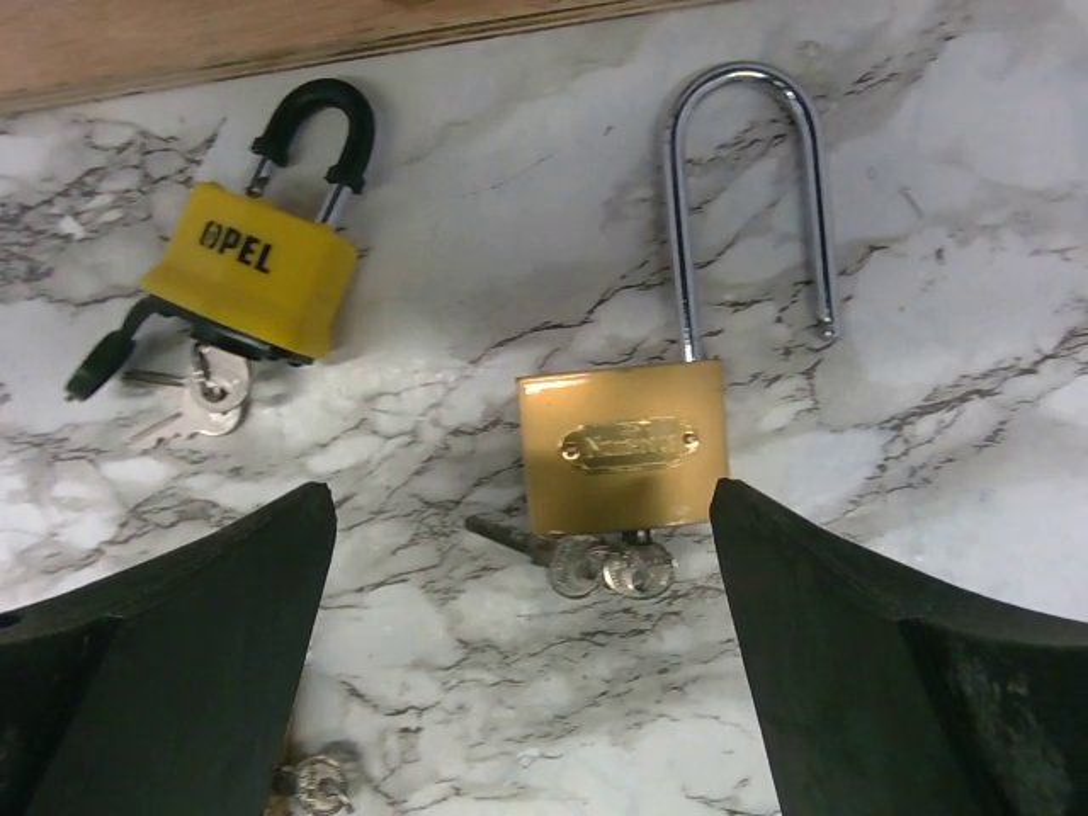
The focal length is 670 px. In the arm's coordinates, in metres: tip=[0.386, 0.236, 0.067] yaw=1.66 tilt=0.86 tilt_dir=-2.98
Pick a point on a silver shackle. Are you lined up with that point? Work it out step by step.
Silver shackle: pixel (765, 77)
Going straight down, the gripper lands at: (537, 480)
Error right in the image ≈ 0.065 m
Error up in the image ≈ 0.113 m
Image right, in the arm's axes = (cos(yaw), sin(yaw)) = (cos(1.66), sin(1.66)) = (-0.089, 0.996)
Image up, in the arm's axes = (-sin(yaw), cos(yaw)) = (-0.996, -0.089)
Move = error right × image right + error up × image up = 0.065 × (-0.089, 0.996) + 0.113 × (-0.996, -0.089) = (-0.118, 0.055) m
New position = tip + move = (0.386, 0.236) + (-0.118, 0.055) = (0.268, 0.291) m
Distance to move = √((-0.118)² + 0.055²) = 0.130 m
Lined up (within 0.02 m)? 0.130 ≥ 0.02, so no
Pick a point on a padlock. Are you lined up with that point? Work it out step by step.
Padlock: pixel (259, 276)
Going straight down, the gripper lands at: (537, 480)
Error right in the image ≈ -0.070 m
Error up in the image ≈ 0.055 m
Image right, in the arm's axes = (cos(yaw), sin(yaw)) = (cos(1.66), sin(1.66)) = (-0.089, 0.996)
Image up, in the arm's axes = (-sin(yaw), cos(yaw)) = (-0.996, -0.089)
Move = error right × image right + error up × image up = -0.070 × (-0.089, 0.996) + 0.055 × (-0.996, -0.089) = (-0.049, -0.075) m
New position = tip + move = (0.386, 0.236) + (-0.049, -0.075) = (0.337, 0.161) m
Distance to move = √((-0.049)² + (-0.075)²) = 0.090 m
Lined up (within 0.02 m)? 0.090 ≥ 0.02, so no
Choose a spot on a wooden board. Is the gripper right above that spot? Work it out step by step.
Wooden board: pixel (65, 50)
Going straight down, the gripper lands at: (537, 480)
Error right in the image ≈ -0.133 m
Error up in the image ≈ 0.123 m
Image right, in the arm's axes = (cos(yaw), sin(yaw)) = (cos(1.66), sin(1.66)) = (-0.089, 0.996)
Image up, in the arm's axes = (-sin(yaw), cos(yaw)) = (-0.996, -0.089)
Move = error right × image right + error up × image up = -0.133 × (-0.089, 0.996) + 0.123 × (-0.996, -0.089) = (-0.111, -0.143) m
New position = tip + move = (0.386, 0.236) + (-0.111, -0.143) = (0.275, 0.093) m
Distance to move = √((-0.111)² + (-0.143)²) = 0.181 m
Lined up (within 0.02 m)? 0.181 ≥ 0.02, so no
